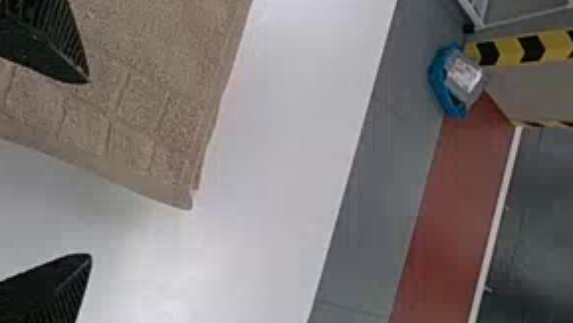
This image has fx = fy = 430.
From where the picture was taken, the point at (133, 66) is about 0.25 meters away.
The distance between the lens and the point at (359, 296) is 1.77 meters.
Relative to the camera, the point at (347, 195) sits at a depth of 1.67 meters.
